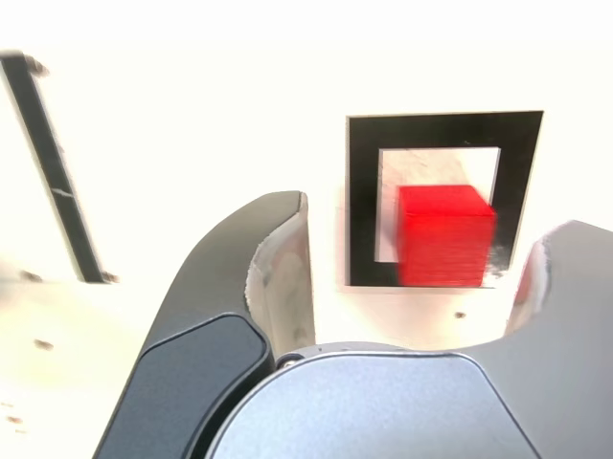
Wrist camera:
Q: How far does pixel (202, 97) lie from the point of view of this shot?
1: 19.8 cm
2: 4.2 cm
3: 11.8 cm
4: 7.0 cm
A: 1
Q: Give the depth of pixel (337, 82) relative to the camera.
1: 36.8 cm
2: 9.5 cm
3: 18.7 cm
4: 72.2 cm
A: 3
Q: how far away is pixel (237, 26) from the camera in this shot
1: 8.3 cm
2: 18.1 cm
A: 2
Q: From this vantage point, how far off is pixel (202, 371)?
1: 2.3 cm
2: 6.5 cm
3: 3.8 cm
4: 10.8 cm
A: 2
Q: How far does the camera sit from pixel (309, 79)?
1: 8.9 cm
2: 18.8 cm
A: 2
